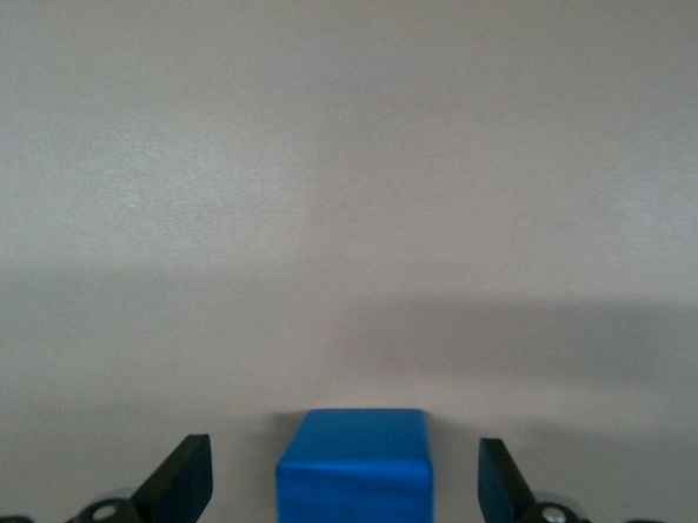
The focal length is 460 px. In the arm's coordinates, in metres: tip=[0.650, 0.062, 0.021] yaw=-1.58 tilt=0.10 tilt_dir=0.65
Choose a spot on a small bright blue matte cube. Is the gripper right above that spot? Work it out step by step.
Small bright blue matte cube: pixel (354, 484)
Going straight down, the gripper lands at: (349, 449)
Gap right in the image ≈ 0.004 m
Gap up in the image ≈ -0.001 m
Image right, in the arm's axes = (cos(yaw), sin(yaw)) = (cos(-1.58), sin(-1.58)) = (-0.009, -1.000)
Image up, in the arm's axes = (-sin(yaw), cos(yaw)) = (1.000, -0.009)
Move = gap right * image right + gap up * image up = 0.004 * (-0.009, -1.000) + (-0.001) * (1.000, -0.009) = (-0.001, -0.004) m
New position = tip + move = (0.650, 0.062) + (-0.001, -0.004) = (0.649, 0.058) m
Distance to move = sqrt((-0.001)^2 + (-0.004)^2) = 0.004 m
Lined up (within 0.02 m)? 0.004 < 0.02, so yes
